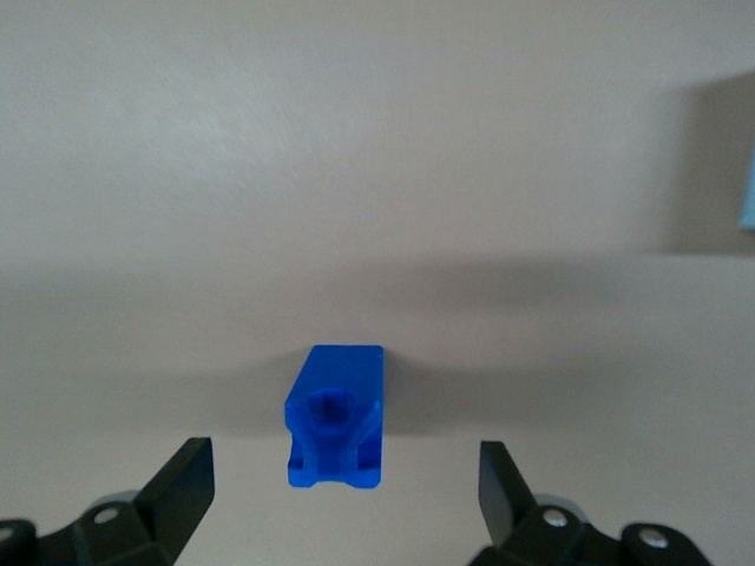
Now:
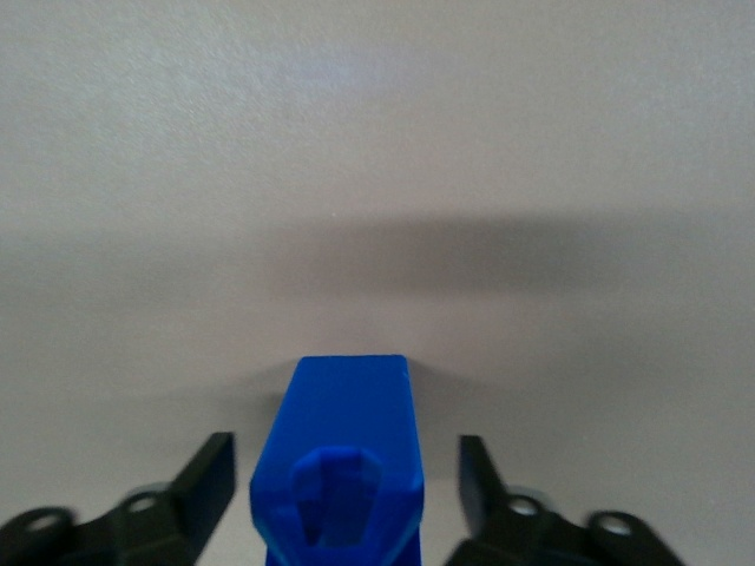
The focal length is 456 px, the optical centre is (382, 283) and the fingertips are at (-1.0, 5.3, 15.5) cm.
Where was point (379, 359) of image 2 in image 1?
[364, 347]
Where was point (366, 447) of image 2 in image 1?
[352, 389]
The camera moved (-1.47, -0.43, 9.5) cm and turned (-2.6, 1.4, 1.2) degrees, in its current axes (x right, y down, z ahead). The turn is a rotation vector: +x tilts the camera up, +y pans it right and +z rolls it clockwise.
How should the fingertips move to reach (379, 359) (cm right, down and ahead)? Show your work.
Same point in image 1: (364, 347)
Lens distortion: small
Without the rotation = (364, 347) rotated by (2.6, -1.4, -1.2) degrees = (354, 327)
Shift in y = 327 − 359 = -32 px
Pixels from centre = 327 − 283 = 44 px
Depth = (focal length × move down − pixels from centre × move ahead) / shift = (456 × (-0.43) − 44 × 9.5) / (-32) = (-196.08 − 418) / (-32) = -614.08 / (-32) = 19.2 cm
Right of the camera = (x − centre x) × depth / focal length = (379 − 382) × 19.2 / 456 = -0.1 cm
Down from the camera = (y − centre y) × depth / focal length = (359 − 283) × 19.2 / 456 = 3.2 cm
Offset = (right, down, depth) − fingertips = (-0.1, 3.2, 19.2) − (-1.0, 5.3, 15.5) = (0.9, -2.1, 3.7) cm
Is that point where the fingertips would close? no
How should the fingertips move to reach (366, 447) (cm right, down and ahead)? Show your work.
Same point in image 1: (352, 389)
Lens distortion: small
Without the rotation = (352, 389) rotated by (2.6, -1.4, -1.2) degrees = (343, 368)
Shift in y = 368 − 447 = -79 px
Pixels from centre = 368 − 283 = 85 px
Depth = (focal length × move down − pixels from centre × move ahead) / shift = (456 × (-0.43) − 85 × 9.5) / (-79) = (-196.08 − 807.5) / (-79) = -1003.58 / (-79) = 12.7 cm
Right of the camera = (x − centre x) × depth / focal length = (366 − 382) × 12.7 / 456 = -0.4 cm
Down from the camera = (y − centre y) × depth / focal length = (447 − 283) × 12.7 / 456 = 4.6 cm
Offset = (right, down, depth) − fingertips = (-0.4, 4.6, 12.7) − (-1.0, 5.3, 15.5) = (0.6, -0.7, -2.8) cm
Is that point where the fingertips would close? maybe
